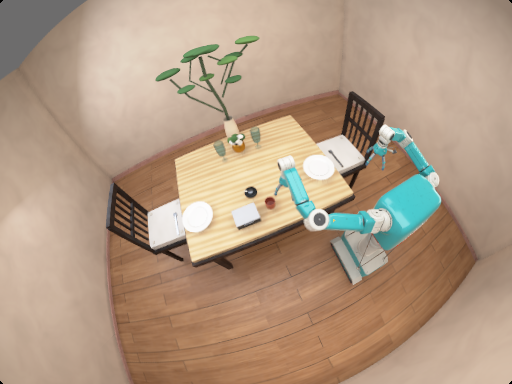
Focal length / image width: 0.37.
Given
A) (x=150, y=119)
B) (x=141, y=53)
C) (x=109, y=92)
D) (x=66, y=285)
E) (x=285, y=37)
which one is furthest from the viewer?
(x=150, y=119)

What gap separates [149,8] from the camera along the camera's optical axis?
118.1 cm

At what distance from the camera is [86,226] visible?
1855 millimetres

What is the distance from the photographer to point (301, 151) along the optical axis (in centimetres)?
149.3

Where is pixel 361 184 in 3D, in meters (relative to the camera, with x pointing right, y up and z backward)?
(1.273, 0.090, -2.072)

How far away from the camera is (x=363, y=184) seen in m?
2.07

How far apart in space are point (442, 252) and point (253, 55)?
11.473ft

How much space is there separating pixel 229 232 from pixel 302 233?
0.95 m

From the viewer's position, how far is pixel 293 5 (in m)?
1.65

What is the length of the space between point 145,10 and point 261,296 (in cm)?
330.7

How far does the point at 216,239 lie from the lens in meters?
1.21

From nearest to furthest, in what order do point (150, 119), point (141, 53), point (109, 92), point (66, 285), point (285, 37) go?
1. point (66, 285)
2. point (141, 53)
3. point (109, 92)
4. point (285, 37)
5. point (150, 119)

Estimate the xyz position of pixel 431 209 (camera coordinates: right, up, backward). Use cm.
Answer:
(91.5, -9.1, -69.9)

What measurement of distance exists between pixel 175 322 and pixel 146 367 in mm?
795

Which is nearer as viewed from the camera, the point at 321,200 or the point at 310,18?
the point at 321,200

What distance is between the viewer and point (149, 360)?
4.283 ft

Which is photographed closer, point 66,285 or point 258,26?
point 66,285

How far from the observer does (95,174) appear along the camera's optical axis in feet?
7.79

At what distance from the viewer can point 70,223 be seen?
1568 millimetres

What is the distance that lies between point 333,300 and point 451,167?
2.12 m

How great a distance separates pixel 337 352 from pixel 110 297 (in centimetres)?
267.5

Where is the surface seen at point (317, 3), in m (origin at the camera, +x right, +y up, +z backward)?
(0.863, 2.646, -1.653)

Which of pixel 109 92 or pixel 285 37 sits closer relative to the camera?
pixel 109 92
